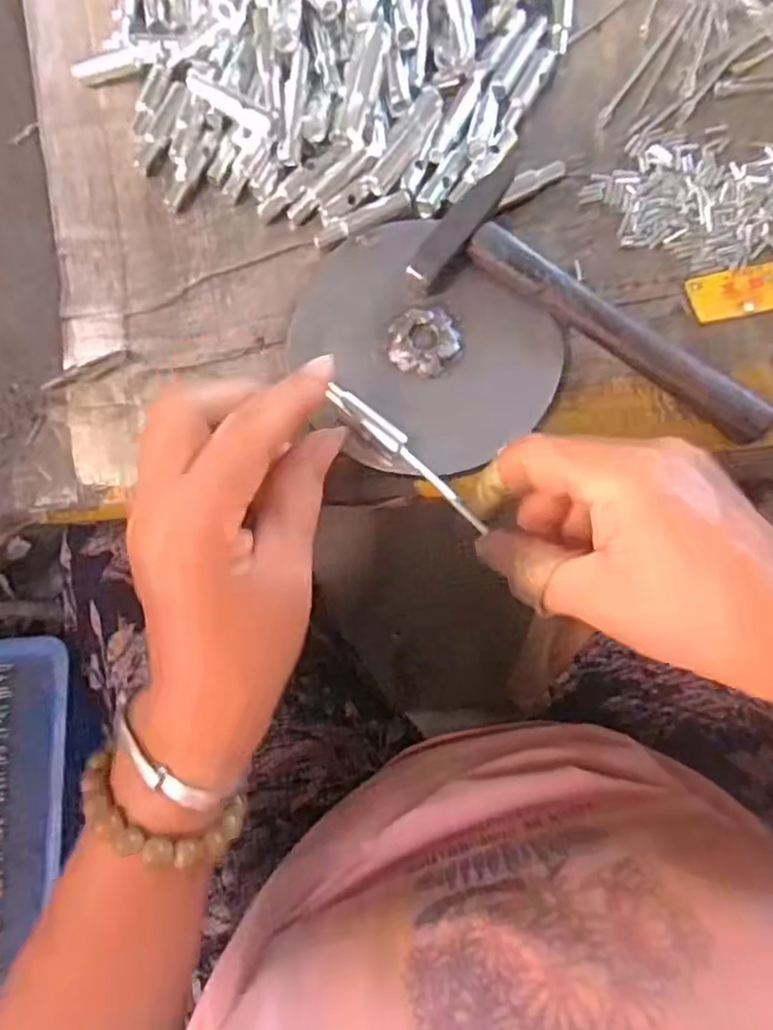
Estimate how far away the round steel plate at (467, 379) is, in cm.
31.3
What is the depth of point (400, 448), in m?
0.29
